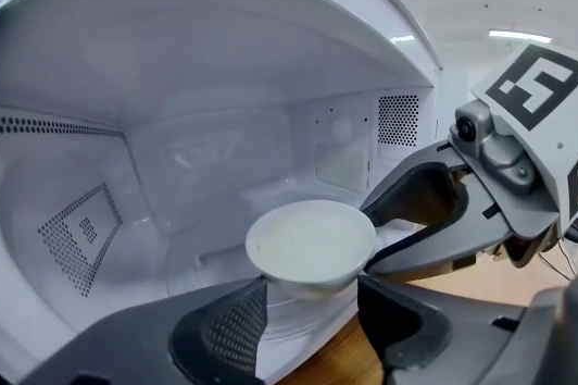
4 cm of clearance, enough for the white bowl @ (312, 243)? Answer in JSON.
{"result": false}
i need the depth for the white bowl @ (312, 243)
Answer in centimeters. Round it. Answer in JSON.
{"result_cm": 11}
